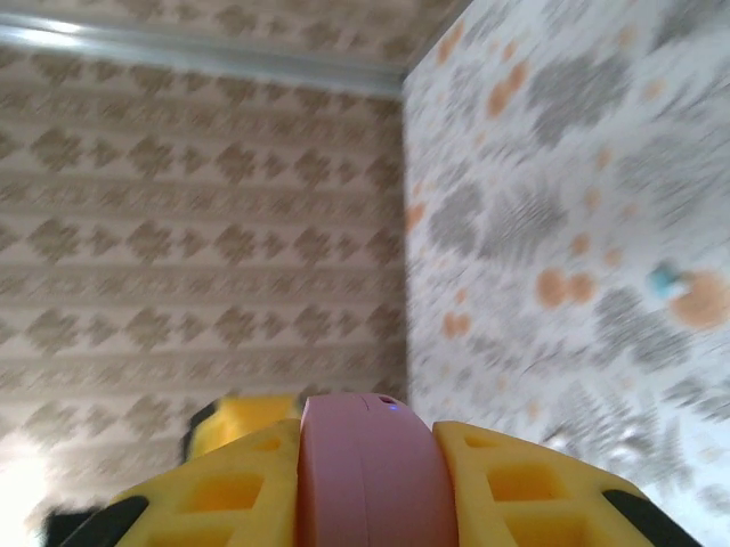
The real-world distance between the spot at pixel (441, 139) and the tiny light-blue earbud at pixel (662, 277) is approximately 0.407 m.
Along the camera's viewing axis, the spot at pixel (451, 269) is 0.638 m out.
The tiny light-blue earbud at pixel (662, 277) is at a depth of 0.330 m.
Relative to the camera, the spot at pixel (204, 353) sits at a depth of 0.747 m.
In camera coordinates, the spot at pixel (58, 309) has a depth of 0.684 m.
